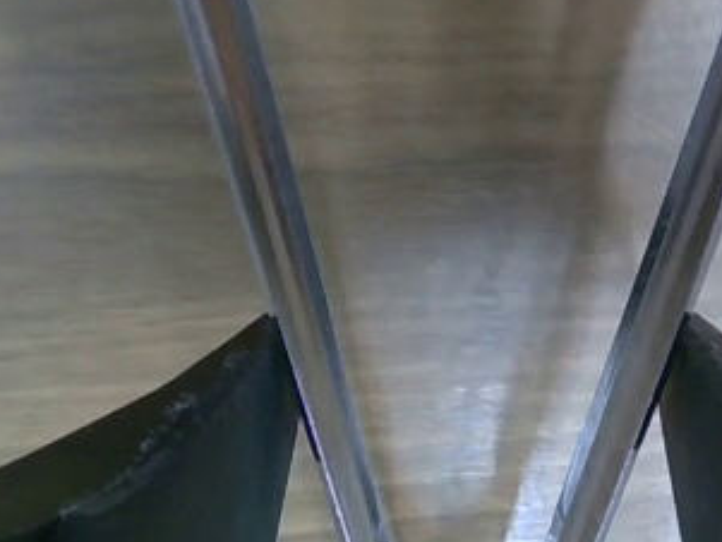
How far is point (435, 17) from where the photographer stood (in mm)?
137

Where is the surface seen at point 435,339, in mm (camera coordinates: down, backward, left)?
(12, -167, -13)

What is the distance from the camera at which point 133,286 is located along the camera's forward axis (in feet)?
0.54

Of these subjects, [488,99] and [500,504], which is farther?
[500,504]

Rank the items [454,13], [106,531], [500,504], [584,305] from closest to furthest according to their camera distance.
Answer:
[106,531] → [454,13] → [584,305] → [500,504]

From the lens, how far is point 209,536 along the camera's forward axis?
109 mm

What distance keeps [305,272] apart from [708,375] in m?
0.07

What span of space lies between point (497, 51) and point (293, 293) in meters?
0.05

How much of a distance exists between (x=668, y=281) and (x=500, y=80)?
0.04 meters

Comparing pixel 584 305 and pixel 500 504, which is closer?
pixel 584 305

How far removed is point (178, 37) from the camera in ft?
0.46

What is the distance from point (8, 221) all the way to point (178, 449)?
78 mm

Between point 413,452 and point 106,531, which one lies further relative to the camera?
point 413,452

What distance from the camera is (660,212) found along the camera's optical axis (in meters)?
0.15

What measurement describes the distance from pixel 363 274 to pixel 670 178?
2.12 inches

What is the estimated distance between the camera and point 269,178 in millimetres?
152

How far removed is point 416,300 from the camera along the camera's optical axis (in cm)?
16.3

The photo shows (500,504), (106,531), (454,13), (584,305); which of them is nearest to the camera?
(106,531)

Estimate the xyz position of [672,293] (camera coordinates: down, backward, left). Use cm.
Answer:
(0.4, -15.4, -5.3)

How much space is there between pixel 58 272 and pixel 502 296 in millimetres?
75

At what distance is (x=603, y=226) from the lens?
153mm

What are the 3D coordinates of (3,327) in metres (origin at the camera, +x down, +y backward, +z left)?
(0.009, -0.171, 0.061)

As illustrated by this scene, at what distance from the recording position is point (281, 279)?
0.529 feet
